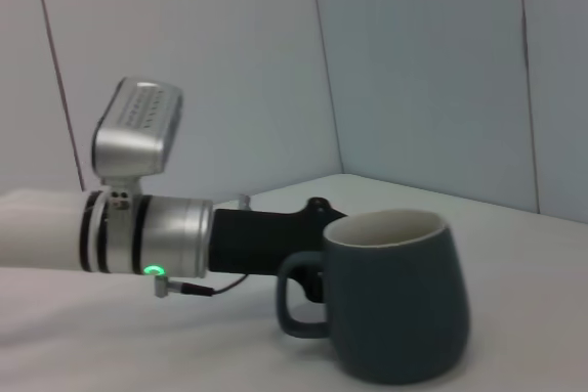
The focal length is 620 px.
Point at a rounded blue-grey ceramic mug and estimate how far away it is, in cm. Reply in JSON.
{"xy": [396, 307], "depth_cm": 37.9}
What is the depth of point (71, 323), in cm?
54.3
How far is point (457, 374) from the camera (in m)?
0.385
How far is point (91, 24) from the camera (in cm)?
83.1
